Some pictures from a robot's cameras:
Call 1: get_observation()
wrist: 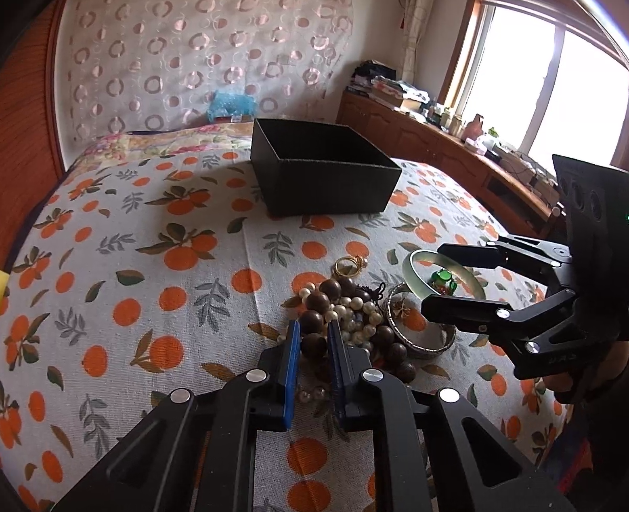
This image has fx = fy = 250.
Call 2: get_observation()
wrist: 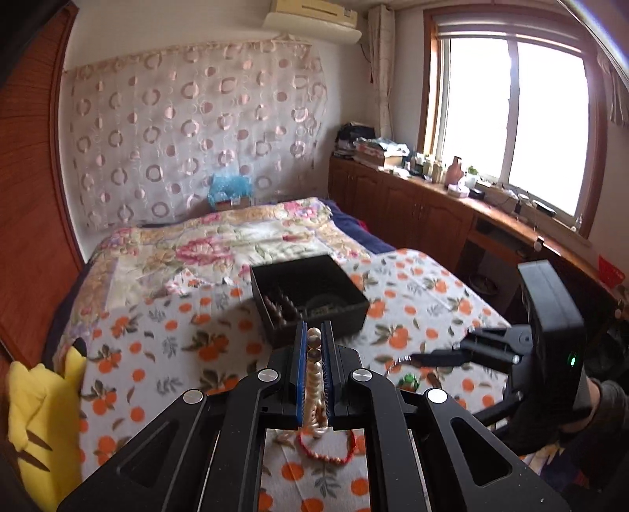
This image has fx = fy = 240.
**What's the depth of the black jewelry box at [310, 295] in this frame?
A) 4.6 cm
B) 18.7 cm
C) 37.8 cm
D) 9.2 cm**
C)

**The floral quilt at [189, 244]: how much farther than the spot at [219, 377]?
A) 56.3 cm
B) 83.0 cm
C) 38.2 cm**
B)

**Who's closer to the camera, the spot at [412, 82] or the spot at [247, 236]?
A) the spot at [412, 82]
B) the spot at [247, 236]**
B)

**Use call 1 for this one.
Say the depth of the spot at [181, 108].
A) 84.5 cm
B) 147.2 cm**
B)

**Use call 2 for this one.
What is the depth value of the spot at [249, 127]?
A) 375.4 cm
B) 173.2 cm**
B)

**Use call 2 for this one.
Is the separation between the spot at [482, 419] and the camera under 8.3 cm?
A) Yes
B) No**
B)

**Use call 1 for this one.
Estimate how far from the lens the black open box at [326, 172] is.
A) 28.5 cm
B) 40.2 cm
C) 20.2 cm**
C)

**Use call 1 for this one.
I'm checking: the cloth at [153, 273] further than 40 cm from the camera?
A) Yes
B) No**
B)

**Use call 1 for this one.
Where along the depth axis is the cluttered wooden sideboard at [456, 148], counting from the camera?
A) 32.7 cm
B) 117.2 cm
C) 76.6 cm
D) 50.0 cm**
B)

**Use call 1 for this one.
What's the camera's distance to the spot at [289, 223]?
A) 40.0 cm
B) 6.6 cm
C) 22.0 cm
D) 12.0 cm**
C)

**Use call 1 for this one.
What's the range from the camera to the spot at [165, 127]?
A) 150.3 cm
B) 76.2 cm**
A)

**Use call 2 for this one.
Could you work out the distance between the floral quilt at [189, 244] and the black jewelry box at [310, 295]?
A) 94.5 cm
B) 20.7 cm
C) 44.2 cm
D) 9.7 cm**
A)

